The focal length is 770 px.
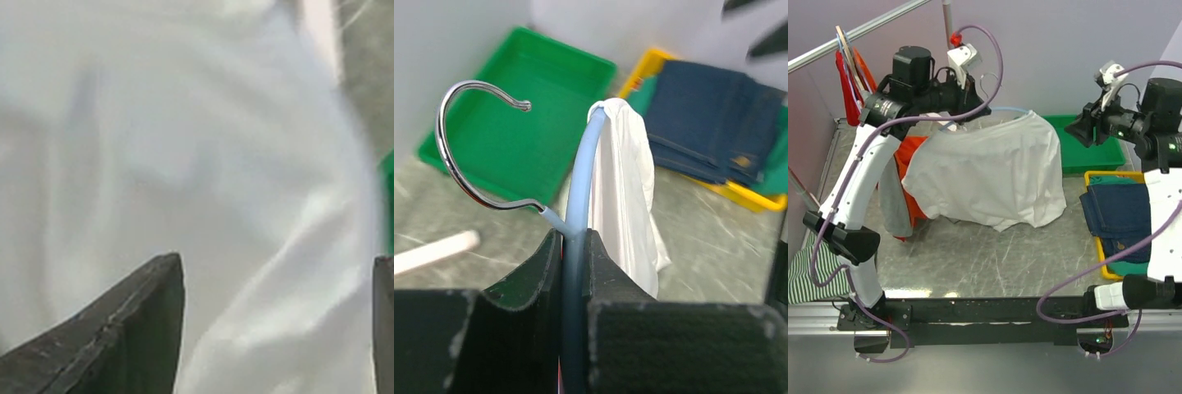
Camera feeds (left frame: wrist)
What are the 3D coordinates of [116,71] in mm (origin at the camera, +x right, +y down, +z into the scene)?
(-25, -40, 250)

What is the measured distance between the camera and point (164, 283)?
132 mm

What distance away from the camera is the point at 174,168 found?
0.880ft

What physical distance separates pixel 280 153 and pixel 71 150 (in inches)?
3.18

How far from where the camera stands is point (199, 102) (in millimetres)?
245

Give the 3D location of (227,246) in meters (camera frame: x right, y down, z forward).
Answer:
(0.012, 0.019, 0.291)

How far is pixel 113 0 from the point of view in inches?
9.11

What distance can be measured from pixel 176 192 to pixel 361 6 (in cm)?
43.5

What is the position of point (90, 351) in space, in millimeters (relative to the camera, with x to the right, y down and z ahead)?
(-13, 19, 98)

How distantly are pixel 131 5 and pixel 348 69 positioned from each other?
0.43 metres

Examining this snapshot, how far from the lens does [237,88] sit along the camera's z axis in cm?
23.5

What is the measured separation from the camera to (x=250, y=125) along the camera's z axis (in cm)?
24.3

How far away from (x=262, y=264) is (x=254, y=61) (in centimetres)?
8.9

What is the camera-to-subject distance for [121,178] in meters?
0.28

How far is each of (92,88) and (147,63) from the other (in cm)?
2.5

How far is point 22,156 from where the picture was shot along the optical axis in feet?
0.99

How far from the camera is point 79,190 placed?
30.2cm
